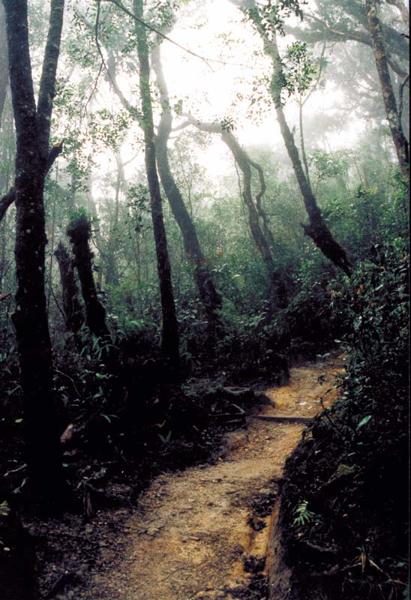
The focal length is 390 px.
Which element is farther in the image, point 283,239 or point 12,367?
point 283,239

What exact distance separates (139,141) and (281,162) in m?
36.8

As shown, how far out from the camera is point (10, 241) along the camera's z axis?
22.0m

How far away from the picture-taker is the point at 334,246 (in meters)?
12.8

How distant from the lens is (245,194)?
1633 centimetres

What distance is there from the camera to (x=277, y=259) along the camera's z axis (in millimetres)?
15430

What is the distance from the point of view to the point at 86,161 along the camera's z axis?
1192cm

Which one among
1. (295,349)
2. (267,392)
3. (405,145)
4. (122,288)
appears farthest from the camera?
(122,288)

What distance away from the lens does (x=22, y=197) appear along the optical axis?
4.29 m

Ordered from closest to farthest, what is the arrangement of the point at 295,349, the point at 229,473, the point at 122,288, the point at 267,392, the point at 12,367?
the point at 229,473 < the point at 12,367 < the point at 267,392 < the point at 295,349 < the point at 122,288

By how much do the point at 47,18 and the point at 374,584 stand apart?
27127mm

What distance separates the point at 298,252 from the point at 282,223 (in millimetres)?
4886

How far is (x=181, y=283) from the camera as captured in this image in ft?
48.5

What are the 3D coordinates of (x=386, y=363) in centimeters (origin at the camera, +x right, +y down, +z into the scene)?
(151, 53, 327)

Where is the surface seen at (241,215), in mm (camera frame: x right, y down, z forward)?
(1991, -4716, 21875)

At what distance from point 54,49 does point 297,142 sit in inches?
1545

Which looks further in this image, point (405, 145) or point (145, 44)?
point (145, 44)

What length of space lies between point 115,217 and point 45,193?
12.0ft

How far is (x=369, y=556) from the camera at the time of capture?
2322 millimetres

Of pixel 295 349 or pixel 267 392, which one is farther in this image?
pixel 295 349

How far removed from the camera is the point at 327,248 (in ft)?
42.1

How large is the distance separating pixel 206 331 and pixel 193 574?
812 cm

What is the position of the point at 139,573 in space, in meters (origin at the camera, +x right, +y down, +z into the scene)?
(-0.59, 2.47, 3.53)
